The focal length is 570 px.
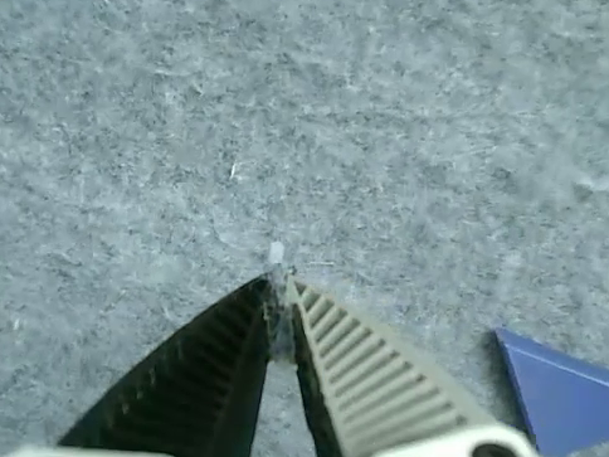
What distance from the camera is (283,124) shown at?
0.147 metres

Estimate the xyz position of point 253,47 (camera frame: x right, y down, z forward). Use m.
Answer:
(-0.013, -0.045, 0.140)

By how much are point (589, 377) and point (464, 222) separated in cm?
5.9

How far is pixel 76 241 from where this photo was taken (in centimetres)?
16.2

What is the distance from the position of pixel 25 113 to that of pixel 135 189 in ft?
0.110

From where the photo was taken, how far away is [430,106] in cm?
14.5

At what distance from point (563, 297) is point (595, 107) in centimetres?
5.5

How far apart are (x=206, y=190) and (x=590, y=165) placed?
4.05 inches

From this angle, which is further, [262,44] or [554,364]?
[554,364]

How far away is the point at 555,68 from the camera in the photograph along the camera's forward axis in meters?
0.141

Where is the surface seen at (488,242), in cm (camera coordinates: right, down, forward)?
(5.2, 0.4, 15.9)

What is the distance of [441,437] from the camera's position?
79mm

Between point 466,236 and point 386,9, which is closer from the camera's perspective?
point 386,9

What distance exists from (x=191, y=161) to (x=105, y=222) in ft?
0.102

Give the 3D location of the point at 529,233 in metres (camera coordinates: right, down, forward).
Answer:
(0.062, 0.001, 0.158)

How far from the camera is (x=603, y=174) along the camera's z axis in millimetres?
151

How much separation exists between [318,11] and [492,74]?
0.152 feet

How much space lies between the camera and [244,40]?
0.140 m

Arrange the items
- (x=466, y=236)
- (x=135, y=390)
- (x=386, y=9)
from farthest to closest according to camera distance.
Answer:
(x=466, y=236), (x=386, y=9), (x=135, y=390)

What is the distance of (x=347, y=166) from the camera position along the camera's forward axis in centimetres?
15.1

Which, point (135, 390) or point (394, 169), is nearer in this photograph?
point (135, 390)

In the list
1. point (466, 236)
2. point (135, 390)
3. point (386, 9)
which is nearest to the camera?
point (135, 390)

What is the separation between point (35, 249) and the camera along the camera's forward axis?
0.538 feet
